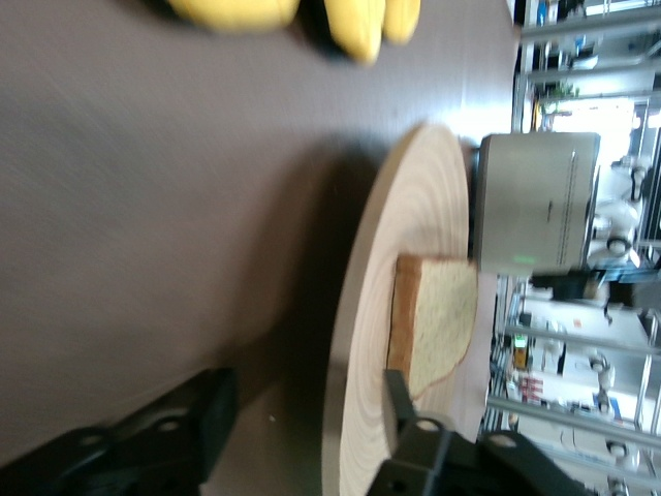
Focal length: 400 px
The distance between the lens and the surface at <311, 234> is 21 centimetres.
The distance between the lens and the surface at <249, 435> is 18 centimetres.
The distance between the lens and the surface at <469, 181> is 66 centimetres.
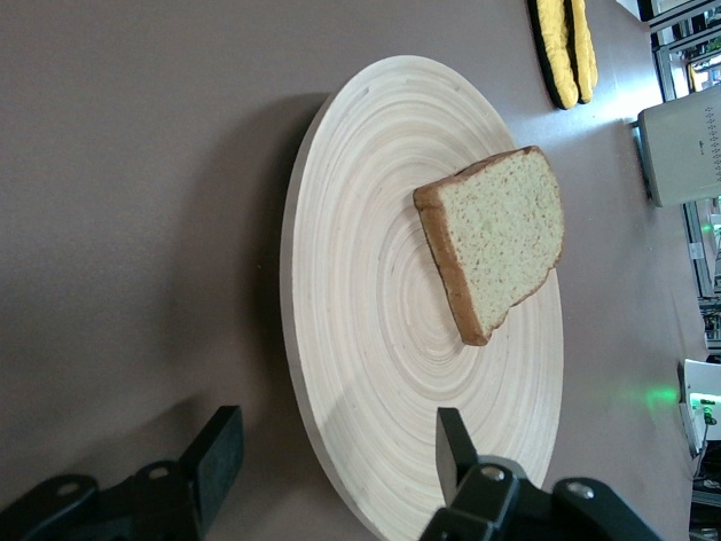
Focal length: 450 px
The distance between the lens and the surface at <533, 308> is 38 centimetres.
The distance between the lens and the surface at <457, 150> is 32 centimetres.
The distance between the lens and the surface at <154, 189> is 18 centimetres.
